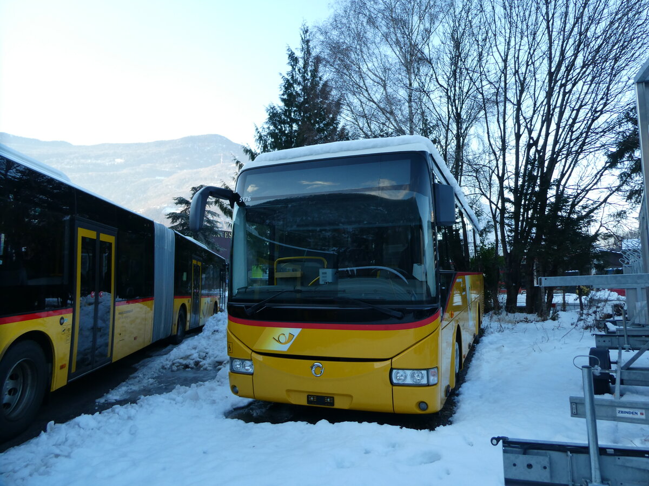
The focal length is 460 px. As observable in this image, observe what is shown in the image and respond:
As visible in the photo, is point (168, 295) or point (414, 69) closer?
point (168, 295)

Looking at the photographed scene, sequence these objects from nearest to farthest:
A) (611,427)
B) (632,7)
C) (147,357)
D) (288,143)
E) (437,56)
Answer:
(611,427), (147,357), (632,7), (437,56), (288,143)

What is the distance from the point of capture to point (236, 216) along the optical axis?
5484 millimetres

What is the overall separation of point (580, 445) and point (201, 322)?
46.1 ft

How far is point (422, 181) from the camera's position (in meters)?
4.94

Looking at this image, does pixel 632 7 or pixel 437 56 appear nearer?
pixel 632 7

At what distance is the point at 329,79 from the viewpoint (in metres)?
22.3

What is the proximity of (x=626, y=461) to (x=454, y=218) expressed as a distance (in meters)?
3.27

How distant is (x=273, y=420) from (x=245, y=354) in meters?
0.97

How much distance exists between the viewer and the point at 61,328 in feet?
18.9

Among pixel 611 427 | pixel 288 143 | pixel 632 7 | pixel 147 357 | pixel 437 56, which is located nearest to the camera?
pixel 611 427

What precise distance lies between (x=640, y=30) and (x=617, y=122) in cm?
300

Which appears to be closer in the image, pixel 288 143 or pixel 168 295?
pixel 168 295

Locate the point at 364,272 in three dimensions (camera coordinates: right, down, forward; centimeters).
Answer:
(42, 32, 486)

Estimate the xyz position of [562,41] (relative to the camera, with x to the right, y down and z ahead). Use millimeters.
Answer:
(8825, -7463, 16938)

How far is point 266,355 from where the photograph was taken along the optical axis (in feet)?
16.6

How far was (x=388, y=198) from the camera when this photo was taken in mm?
4969

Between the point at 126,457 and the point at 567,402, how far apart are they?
16.0 ft

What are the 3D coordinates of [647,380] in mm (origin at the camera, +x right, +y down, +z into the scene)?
(3467, 1483, 4906)

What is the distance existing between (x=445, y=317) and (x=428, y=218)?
1.22m

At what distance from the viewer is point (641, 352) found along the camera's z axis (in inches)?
180

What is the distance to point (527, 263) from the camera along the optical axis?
17.6 m

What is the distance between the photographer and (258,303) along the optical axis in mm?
5031
